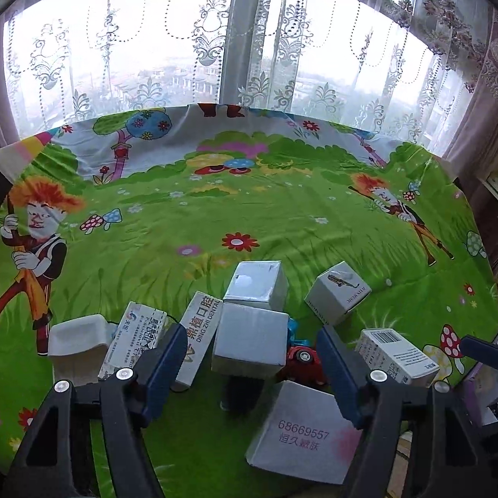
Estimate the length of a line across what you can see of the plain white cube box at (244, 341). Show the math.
True size: about 4.0 cm
Edge pixels: (215, 336), (286, 349)
Size in the image = sqrt((286 - 215)^2 + (349 - 336)^2) = 72 px
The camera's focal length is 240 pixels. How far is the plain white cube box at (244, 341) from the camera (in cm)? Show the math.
Distance = focal length * true size / size in the image = 240 * 4.0 / 72 = 13.3 cm
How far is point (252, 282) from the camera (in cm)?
19.0
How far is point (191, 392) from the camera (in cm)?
16.1
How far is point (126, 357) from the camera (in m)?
0.137
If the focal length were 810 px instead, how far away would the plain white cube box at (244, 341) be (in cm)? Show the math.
Distance = focal length * true size / size in the image = 810 * 4.0 / 72 = 45.0 cm
